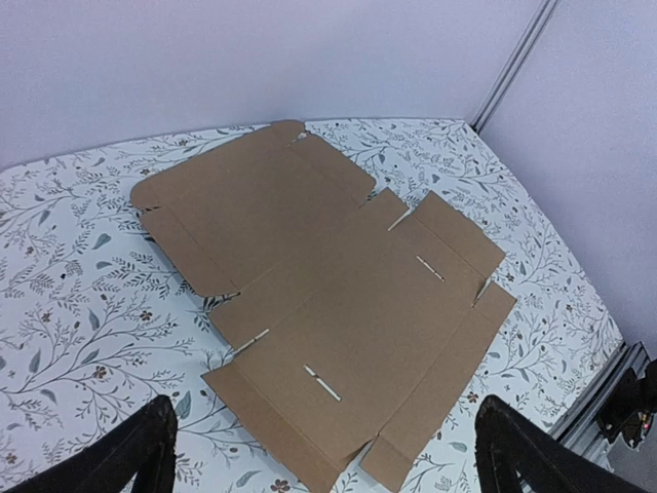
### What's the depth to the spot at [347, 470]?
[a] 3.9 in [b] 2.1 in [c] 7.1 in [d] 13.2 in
[d]

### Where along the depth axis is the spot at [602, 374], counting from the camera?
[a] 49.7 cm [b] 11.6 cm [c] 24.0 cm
[a]

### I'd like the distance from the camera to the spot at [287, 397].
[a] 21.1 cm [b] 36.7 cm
[b]

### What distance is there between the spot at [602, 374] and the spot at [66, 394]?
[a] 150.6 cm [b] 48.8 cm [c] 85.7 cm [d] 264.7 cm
[c]

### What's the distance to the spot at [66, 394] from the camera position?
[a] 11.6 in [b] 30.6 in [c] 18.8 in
[a]

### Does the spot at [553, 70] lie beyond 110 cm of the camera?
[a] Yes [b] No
[b]

